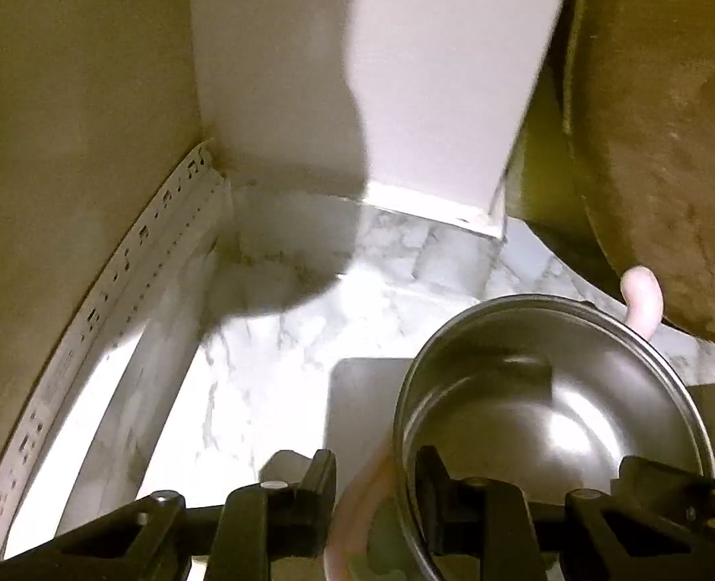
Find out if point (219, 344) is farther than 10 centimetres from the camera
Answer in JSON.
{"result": true}
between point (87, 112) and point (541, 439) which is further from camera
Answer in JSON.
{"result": "point (541, 439)"}
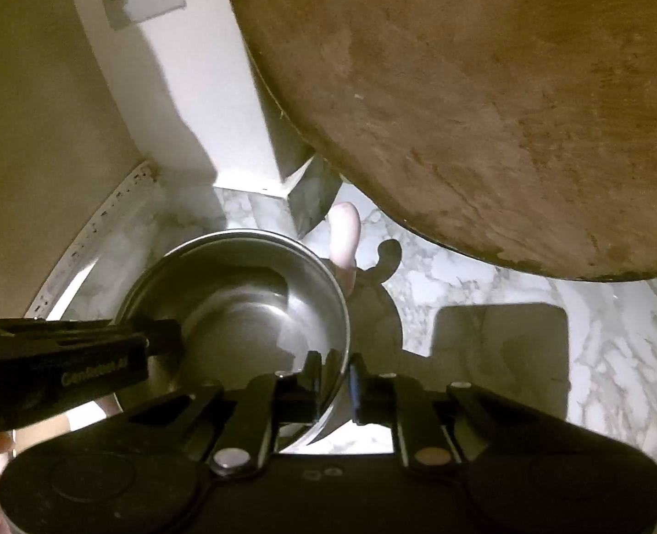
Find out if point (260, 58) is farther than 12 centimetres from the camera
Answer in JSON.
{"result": true}
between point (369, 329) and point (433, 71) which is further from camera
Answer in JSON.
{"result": "point (369, 329)"}
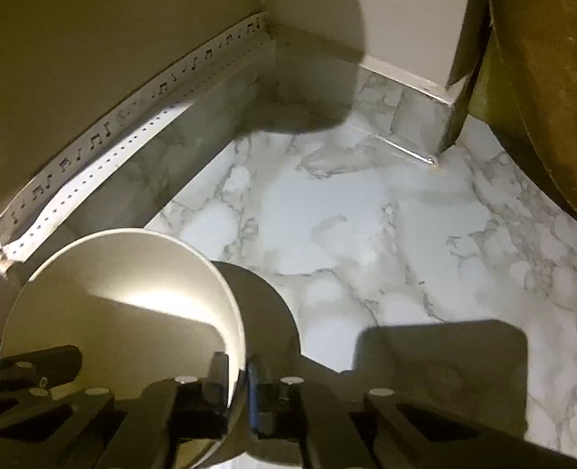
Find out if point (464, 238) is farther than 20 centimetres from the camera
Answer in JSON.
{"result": true}
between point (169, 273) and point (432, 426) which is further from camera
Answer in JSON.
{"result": "point (169, 273)"}
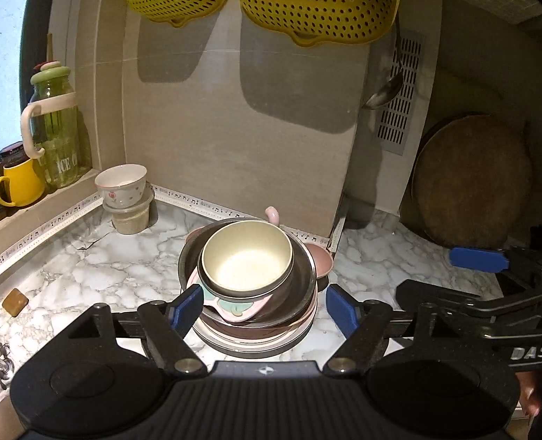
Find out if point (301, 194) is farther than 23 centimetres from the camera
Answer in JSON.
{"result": true}
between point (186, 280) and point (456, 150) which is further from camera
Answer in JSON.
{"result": "point (456, 150)"}
